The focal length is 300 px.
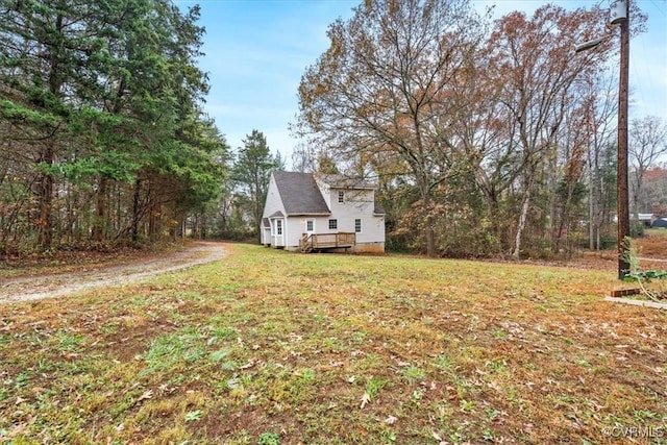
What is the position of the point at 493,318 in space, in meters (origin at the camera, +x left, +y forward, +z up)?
(-2.49, 4.66, -1.49)

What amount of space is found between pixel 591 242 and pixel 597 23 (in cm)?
1671

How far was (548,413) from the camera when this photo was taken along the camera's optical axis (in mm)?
2451

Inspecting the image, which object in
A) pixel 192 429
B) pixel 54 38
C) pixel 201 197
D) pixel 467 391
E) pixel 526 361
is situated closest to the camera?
pixel 192 429

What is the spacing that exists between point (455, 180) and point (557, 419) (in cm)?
1894

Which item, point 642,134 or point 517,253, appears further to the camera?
point 642,134

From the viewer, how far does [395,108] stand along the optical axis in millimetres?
15641

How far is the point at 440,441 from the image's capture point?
2145mm

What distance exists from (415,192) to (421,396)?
19.0 meters

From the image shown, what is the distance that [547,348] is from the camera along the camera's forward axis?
3607 mm

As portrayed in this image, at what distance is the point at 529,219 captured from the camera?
1853 centimetres

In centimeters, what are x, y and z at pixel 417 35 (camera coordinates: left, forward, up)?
(-393, 1401, 874)

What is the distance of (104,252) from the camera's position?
1284 centimetres

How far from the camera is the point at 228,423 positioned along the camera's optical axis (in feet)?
7.76

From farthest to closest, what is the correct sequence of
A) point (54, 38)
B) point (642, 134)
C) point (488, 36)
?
point (642, 134)
point (488, 36)
point (54, 38)

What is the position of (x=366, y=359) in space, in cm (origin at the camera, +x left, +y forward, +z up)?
(-37, 333, -152)

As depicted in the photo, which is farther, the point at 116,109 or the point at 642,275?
the point at 116,109

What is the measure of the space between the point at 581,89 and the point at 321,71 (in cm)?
1445

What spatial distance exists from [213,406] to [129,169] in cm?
1036

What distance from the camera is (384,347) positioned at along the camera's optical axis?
3625mm

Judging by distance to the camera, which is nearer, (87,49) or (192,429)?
(192,429)

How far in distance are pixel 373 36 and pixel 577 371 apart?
15.2 meters

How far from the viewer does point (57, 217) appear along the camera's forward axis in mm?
11922
